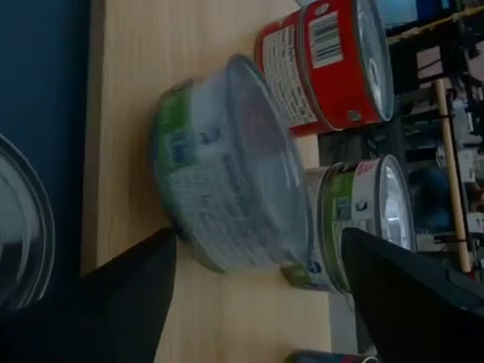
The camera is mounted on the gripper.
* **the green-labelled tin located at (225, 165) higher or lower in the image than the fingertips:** higher
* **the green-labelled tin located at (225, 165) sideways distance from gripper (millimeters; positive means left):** 11
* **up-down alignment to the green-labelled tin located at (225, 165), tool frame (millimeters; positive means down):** -23
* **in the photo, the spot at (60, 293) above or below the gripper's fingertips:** below
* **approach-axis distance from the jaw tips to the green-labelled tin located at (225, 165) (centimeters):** 0.7
